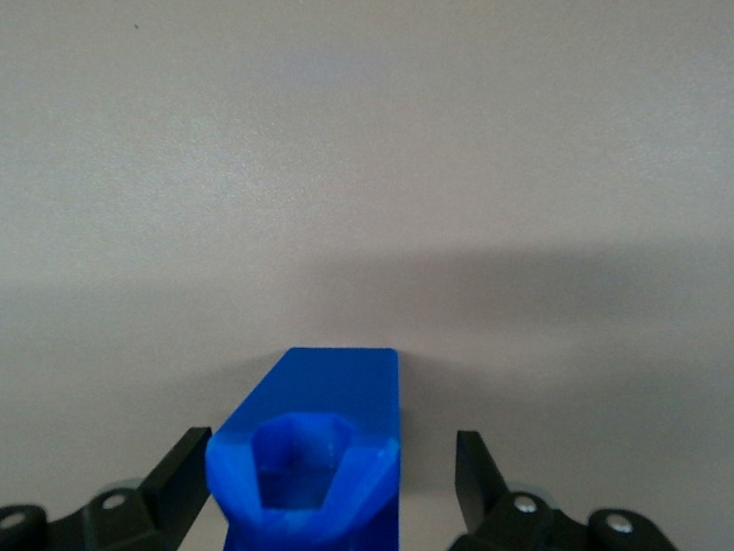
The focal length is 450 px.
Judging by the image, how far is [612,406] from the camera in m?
0.178

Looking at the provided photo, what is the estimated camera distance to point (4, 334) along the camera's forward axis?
7.36 inches

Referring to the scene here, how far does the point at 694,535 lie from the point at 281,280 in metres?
0.199

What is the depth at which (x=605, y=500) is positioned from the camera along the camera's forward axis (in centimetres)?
18.3

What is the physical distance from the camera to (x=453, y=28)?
0.165 meters

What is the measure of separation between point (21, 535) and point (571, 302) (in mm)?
176

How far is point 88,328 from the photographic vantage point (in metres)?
0.185

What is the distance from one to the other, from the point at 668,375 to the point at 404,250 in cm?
11.6

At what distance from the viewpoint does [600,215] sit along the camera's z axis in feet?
0.558

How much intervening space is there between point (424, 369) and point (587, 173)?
0.098 m

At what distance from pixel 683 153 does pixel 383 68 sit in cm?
11.7

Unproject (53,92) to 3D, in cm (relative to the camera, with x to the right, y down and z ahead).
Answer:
(-12.3, -7.1, 17.5)

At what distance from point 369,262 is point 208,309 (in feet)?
0.223

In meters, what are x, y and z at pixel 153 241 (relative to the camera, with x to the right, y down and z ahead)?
(-0.085, -0.014, 0.180)

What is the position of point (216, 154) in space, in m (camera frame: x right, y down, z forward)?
(-0.058, -0.047, 0.175)

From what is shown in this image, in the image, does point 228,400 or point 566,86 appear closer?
point 566,86

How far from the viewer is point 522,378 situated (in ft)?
0.587

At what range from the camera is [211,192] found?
176 millimetres

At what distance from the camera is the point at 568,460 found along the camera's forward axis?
18.2 centimetres
